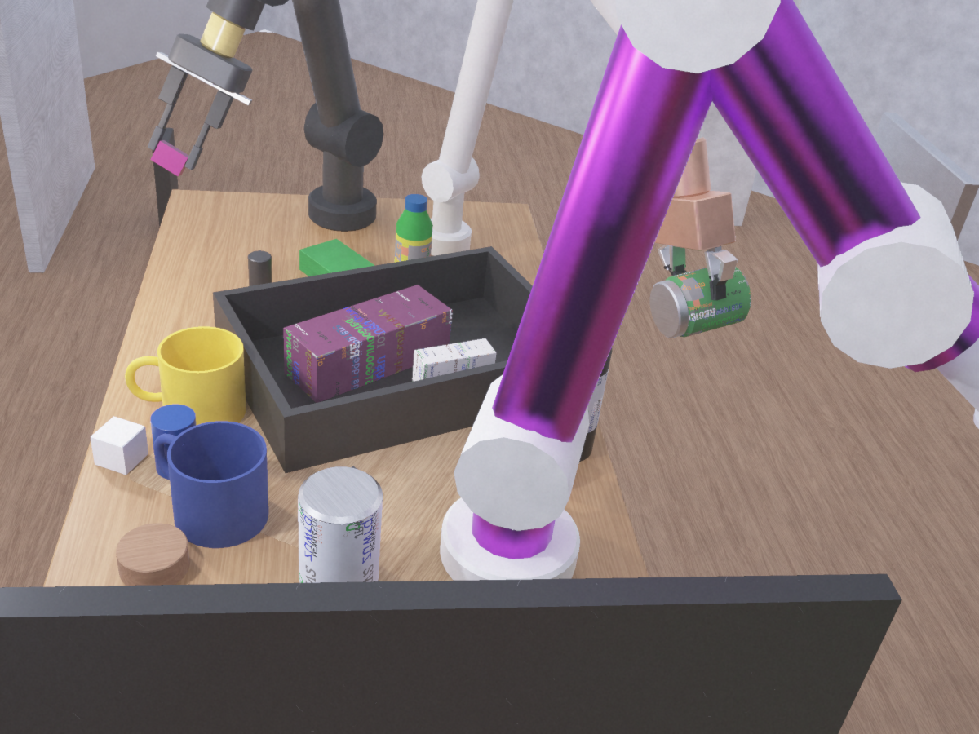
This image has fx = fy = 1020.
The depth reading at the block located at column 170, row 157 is 1.3 meters.
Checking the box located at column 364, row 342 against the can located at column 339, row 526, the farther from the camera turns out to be the box.
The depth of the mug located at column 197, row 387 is 1.1 meters.
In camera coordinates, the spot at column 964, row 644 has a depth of 2.2 meters.
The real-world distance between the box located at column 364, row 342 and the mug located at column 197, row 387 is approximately 0.2 meters.
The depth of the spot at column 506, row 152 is 4.3 meters.
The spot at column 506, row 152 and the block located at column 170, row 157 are 3.1 meters apart.
